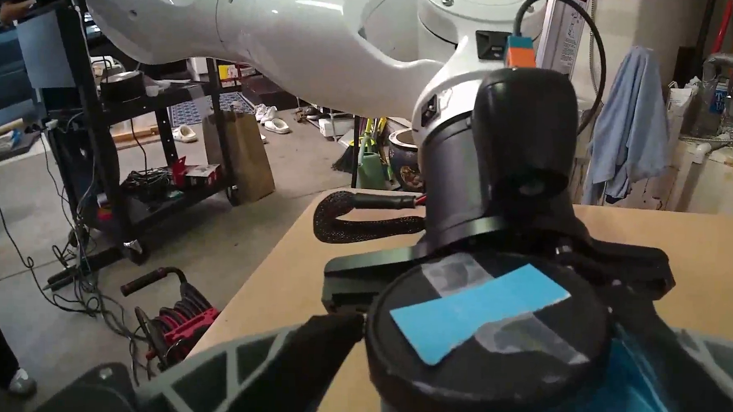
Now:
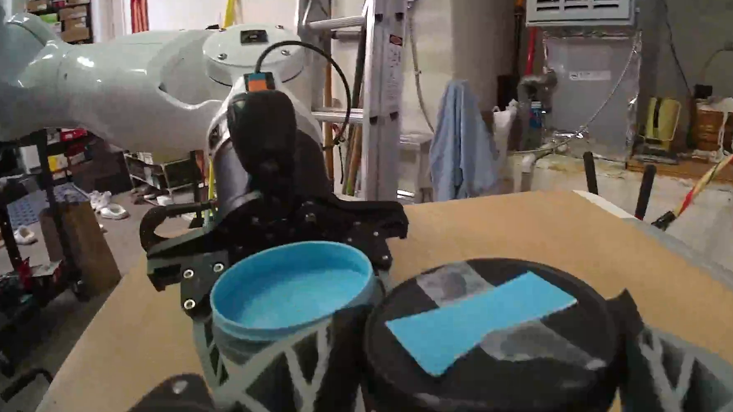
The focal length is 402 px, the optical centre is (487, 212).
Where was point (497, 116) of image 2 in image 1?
[675, 93]
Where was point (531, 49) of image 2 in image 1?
[724, 22]
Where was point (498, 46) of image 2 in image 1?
[688, 13]
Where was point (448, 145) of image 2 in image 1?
[619, 118]
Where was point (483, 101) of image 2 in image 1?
[663, 74]
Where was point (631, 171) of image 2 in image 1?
out of view
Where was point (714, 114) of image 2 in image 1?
out of view
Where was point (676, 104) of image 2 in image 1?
out of view
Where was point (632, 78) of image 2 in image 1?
out of view
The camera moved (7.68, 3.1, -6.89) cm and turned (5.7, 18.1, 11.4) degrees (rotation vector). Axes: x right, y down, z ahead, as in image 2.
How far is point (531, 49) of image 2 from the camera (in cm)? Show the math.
Same point in image 1: (724, 22)
Lens distortion: too large to triangulate
Depth ≈ 169.8 cm
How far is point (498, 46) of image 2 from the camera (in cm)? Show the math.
Same point in image 1: (688, 13)
Lens distortion: too large to triangulate
Depth ≈ 170.4 cm
